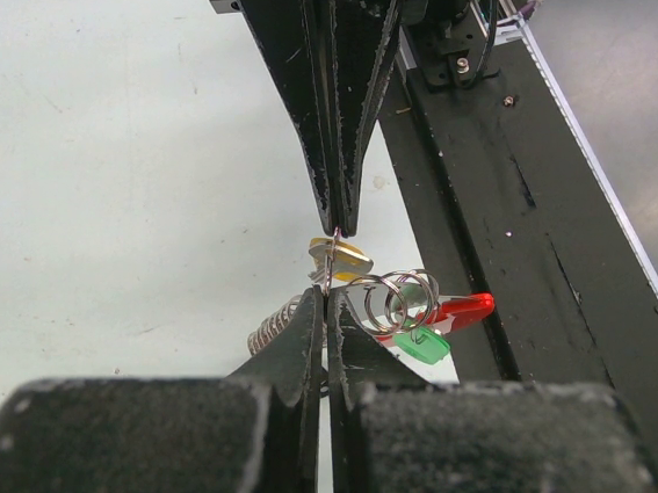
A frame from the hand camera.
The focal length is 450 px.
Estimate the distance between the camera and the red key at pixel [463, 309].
~234 millimeters
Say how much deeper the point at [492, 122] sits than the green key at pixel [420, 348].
~188 millimeters
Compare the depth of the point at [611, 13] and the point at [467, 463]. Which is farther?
the point at [611, 13]
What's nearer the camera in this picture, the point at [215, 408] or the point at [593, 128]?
the point at [215, 408]
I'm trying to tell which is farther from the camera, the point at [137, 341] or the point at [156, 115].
the point at [156, 115]
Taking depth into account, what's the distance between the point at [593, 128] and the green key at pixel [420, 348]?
~307 millimeters
